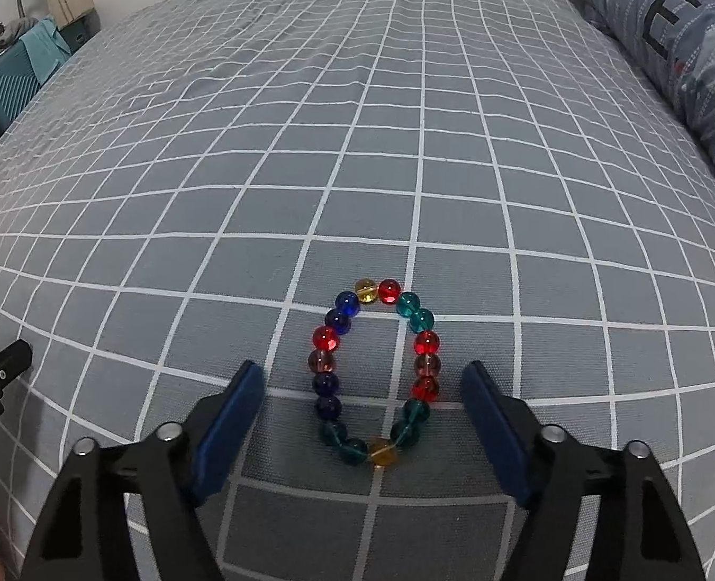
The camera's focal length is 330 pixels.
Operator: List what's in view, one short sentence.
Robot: A loop of coloured beads on a grey checked cloth, two dark gripper fingers, a patterned blue-grey fabric item at the top right, and some teal items at the top left.
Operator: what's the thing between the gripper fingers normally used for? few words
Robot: Worn on the wrist as jewellery.
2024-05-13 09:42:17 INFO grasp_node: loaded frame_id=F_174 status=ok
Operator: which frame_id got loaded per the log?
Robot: F_174
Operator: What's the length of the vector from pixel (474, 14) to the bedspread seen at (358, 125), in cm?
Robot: 40.8 cm
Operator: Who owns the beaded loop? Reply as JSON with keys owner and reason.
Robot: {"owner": null, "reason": "can't tell ownership from a photo"}
